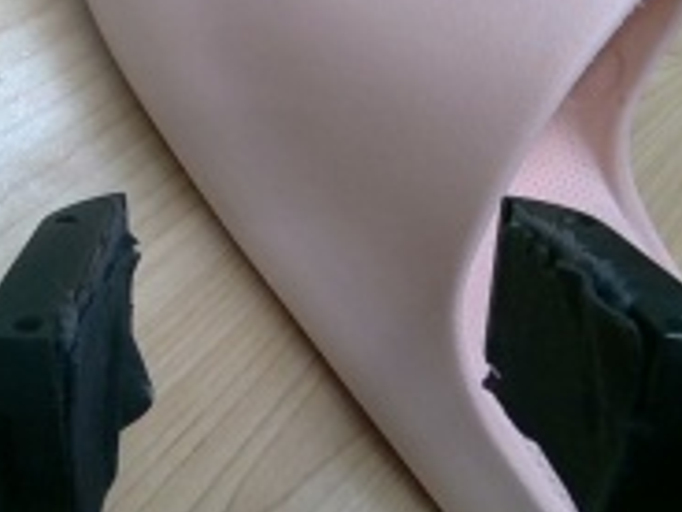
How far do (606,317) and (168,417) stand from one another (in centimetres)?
9.9

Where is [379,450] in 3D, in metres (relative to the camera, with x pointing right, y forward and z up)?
(0.008, 0.184, -0.044)

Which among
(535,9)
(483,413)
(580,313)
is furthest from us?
(483,413)

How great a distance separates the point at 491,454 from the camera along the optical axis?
6.51 inches

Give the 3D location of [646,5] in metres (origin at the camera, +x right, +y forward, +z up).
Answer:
(0.064, 0.179, 0.053)

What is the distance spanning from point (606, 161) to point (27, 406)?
6.86 inches

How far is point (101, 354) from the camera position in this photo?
85 mm

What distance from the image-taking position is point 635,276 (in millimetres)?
88

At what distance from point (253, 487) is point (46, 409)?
0.324 ft

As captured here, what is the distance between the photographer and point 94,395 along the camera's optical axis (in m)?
0.081

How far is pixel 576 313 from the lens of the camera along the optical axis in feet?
0.296

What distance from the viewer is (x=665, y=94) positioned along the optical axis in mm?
292

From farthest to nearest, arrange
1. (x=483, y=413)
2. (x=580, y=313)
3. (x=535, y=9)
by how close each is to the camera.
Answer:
(x=483, y=413) > (x=535, y=9) > (x=580, y=313)

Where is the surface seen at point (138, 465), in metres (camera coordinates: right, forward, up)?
(-0.039, 0.152, -0.040)

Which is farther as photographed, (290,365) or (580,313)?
(290,365)

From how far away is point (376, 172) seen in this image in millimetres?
147

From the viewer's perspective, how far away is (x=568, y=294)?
0.092 metres

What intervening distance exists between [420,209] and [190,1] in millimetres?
59

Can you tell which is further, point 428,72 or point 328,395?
point 328,395

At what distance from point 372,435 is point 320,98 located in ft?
0.259

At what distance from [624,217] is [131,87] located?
0.128m

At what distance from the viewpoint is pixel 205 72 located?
155mm
